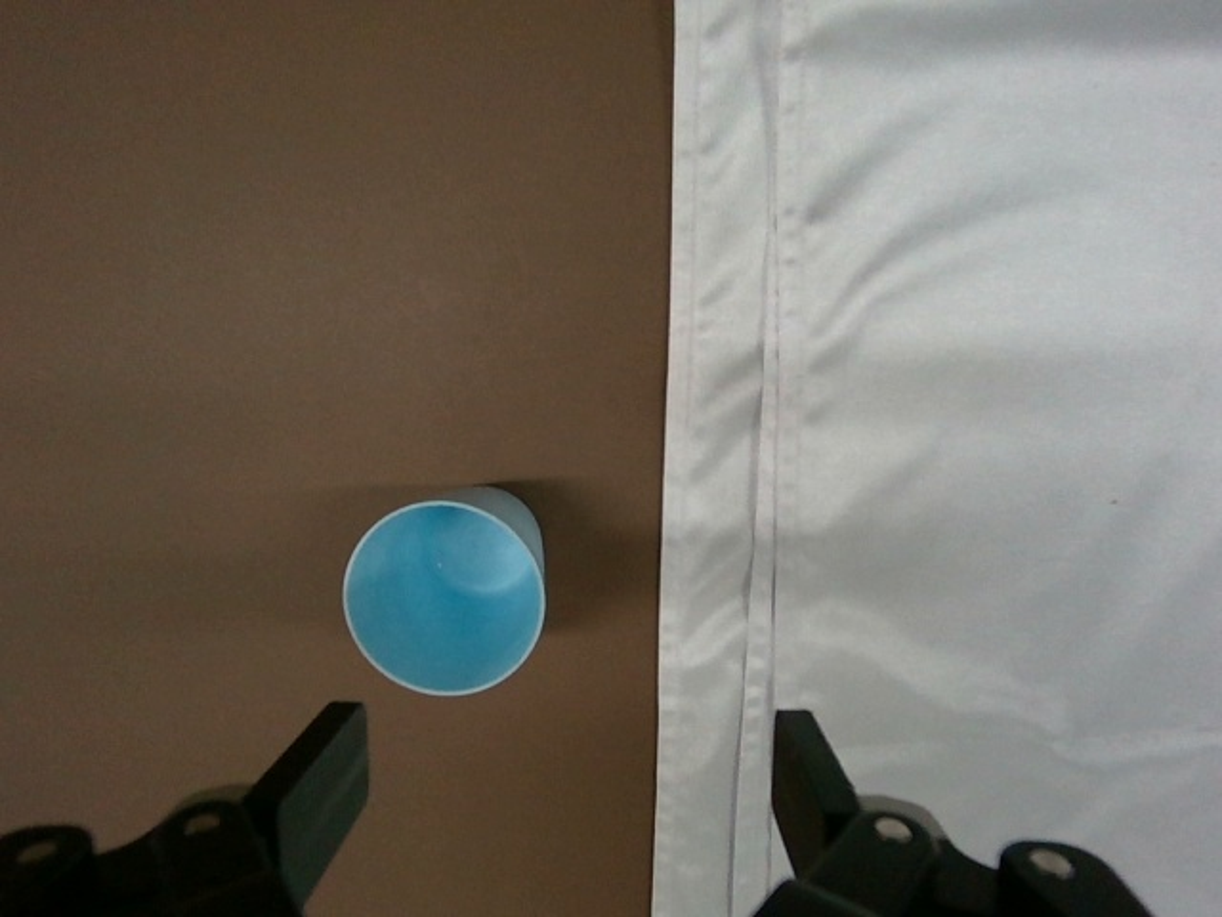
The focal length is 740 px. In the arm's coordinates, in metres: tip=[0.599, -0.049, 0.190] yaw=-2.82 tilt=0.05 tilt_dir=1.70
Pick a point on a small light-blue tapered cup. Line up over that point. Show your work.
Small light-blue tapered cup: at (445, 595)
Going straight down, the gripper lands at: (599, 540)
Gap right in the picture ≈ -0.073 m
Gap up in the picture ≈ -0.023 m
Picture right, in the arm's axes = (cos(yaw), sin(yaw)) = (cos(-2.82), sin(-2.82)) = (-0.949, -0.316)
Picture up, in the arm's axes = (-sin(yaw), cos(yaw)) = (0.316, -0.949)
Move = gap right · picture right + gap up · picture up = -0.073 · (-0.949, -0.316) + (-0.023) · (0.316, -0.949) = (0.062, 0.045) m
Goal = tip + move = (0.599, -0.049) + (0.062, 0.045) = (0.661, -0.004) m
Distance to move = √(0.062² + 0.045²) = 0.077 m
Lined up already (within 0.02 m)? 0.077 ≥ 0.02, so no
